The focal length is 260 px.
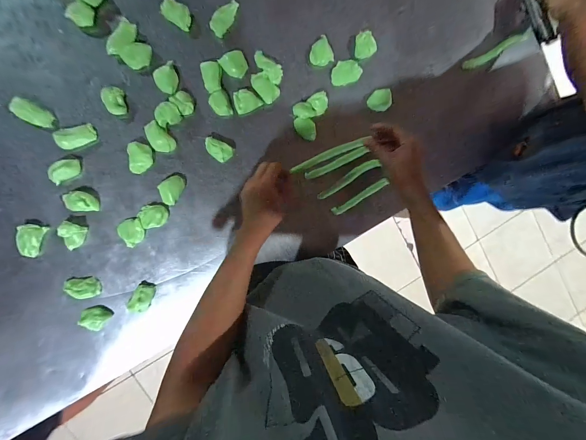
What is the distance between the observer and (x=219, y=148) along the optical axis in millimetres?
488

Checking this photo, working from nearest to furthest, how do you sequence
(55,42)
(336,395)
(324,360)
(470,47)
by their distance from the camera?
(336,395) → (324,360) → (55,42) → (470,47)

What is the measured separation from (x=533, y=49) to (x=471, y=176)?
284mm

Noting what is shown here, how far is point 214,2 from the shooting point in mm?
496

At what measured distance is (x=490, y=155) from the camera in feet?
2.075

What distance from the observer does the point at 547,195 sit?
56.5 cm

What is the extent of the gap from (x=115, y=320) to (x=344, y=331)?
0.450 m

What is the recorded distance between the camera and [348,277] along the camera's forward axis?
38.6 cm

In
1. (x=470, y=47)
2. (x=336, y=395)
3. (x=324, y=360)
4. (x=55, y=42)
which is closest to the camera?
(x=336, y=395)

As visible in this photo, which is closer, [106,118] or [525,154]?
[106,118]

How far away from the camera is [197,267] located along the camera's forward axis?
51.4cm

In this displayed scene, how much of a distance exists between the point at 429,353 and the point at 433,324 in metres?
0.037

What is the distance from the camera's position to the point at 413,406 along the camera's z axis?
201 millimetres

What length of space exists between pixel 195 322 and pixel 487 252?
1.756 m

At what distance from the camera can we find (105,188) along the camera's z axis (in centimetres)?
47.9

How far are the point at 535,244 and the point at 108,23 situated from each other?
6.770ft

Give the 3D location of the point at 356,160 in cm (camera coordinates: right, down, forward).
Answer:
(12.4, -11.6, 50.7)

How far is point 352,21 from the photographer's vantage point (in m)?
0.530

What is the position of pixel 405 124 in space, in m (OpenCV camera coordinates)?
(0.246, -0.209, 0.568)

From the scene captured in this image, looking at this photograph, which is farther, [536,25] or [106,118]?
[536,25]

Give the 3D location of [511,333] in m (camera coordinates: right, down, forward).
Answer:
(0.221, 0.115, 0.263)

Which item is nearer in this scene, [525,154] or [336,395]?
[336,395]

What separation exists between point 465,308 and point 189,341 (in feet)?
1.173
